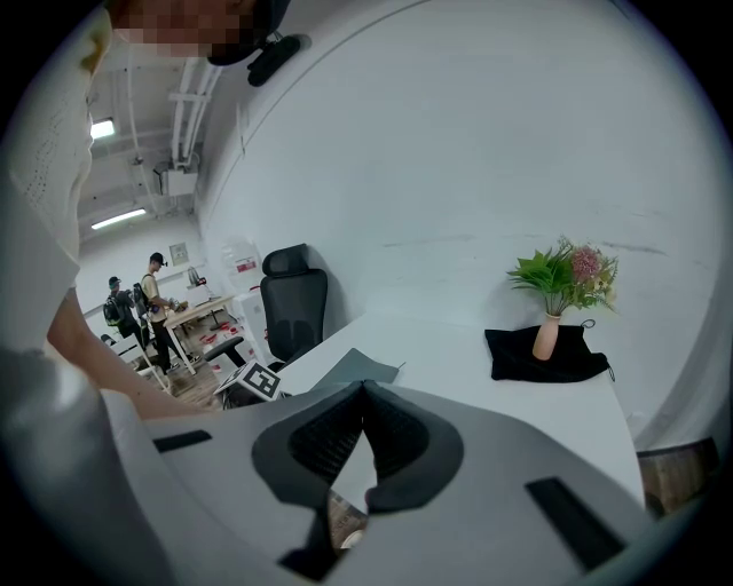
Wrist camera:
What's the camera's distance to the surface at 306,145?
Answer:
67 centimeters
What's the camera's distance to the black cloth at pixel 518,359?
Answer:
34 centimeters
What's the camera's distance to the notebook at pixel 354,369?
Answer:
45 centimeters
